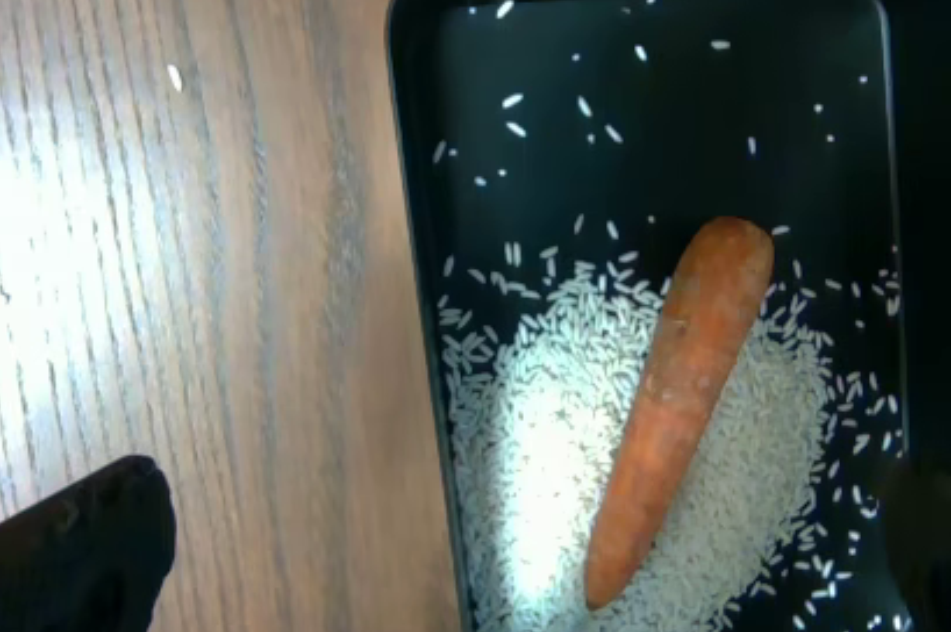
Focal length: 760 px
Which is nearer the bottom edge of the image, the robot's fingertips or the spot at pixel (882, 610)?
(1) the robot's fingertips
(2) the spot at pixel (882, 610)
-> 2
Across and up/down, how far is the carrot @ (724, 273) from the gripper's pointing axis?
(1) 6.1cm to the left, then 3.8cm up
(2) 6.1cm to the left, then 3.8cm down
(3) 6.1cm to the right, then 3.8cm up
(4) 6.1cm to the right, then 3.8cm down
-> 4
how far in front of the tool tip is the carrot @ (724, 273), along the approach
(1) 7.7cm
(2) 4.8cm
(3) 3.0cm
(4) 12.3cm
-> 4
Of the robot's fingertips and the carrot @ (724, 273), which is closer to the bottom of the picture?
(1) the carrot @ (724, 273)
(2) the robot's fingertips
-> 2
